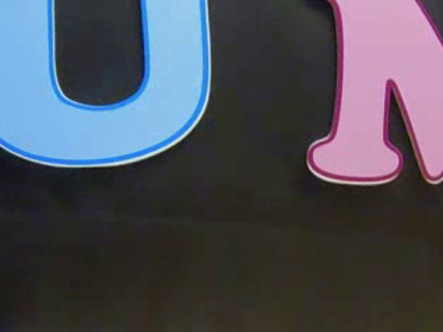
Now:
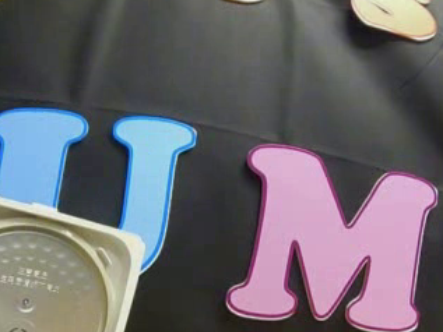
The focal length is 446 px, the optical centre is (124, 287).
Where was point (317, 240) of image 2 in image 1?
[419, 80]
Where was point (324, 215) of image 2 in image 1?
[423, 48]
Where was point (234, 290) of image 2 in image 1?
[316, 147]
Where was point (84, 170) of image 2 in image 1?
[82, 22]
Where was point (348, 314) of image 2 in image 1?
out of view
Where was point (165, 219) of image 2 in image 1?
[206, 62]
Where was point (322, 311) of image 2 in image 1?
[434, 172]
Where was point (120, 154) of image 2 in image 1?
out of view
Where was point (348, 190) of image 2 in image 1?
out of view
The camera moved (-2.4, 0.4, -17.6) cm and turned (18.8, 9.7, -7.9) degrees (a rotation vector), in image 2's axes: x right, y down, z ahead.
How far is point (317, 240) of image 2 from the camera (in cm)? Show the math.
Same point in image 1: (419, 80)
Lens distortion: too large to triangulate
Depth by eye ≈ 65.6 cm
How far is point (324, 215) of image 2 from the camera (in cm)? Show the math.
Same point in image 1: (423, 48)
Lens distortion: too large to triangulate
Depth by eye ≈ 65.3 cm
